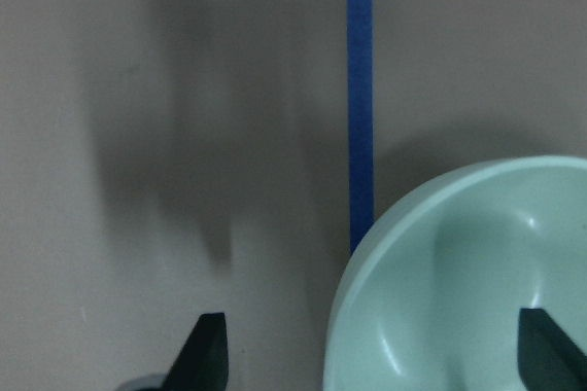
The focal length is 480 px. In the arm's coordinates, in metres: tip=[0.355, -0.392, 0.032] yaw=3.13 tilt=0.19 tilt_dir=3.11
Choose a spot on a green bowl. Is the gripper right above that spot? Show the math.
Green bowl: at (552, 233)
Where the gripper would land: (353, 292)
Gap right in the image ≈ 0.082 m
Gap up in the image ≈ 0.019 m
Image right, in the arm's axes = (cos(yaw), sin(yaw)) = (cos(3.13), sin(3.13)) = (-1.000, 0.012)
Image up, in the arm's axes = (-sin(yaw), cos(yaw)) = (-0.012, -1.000)
Move = gap right * image right + gap up * image up = 0.082 * (-1.000, 0.012) + 0.019 * (-0.012, -1.000) = (-0.082, -0.018) m
Goal = tip + move = (0.355, -0.392) + (-0.082, -0.018) = (0.273, -0.410) m
Distance to move = sqrt((-0.082)^2 + (-0.018)^2) = 0.084 m
Lined up (within 0.02 m)? 0.084 >= 0.02, so no
